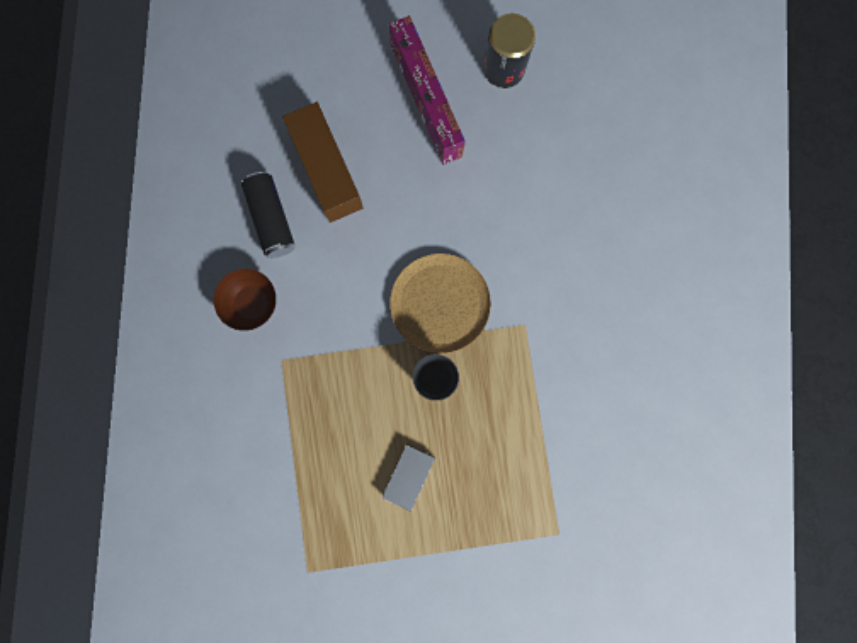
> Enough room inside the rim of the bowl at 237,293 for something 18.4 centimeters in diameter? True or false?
false
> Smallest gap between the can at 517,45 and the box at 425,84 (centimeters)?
approx. 9.1 centimeters
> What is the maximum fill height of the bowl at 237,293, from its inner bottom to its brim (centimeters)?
approx. 3.7 centimeters
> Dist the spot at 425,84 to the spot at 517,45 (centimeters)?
approx. 15.5 centimeters
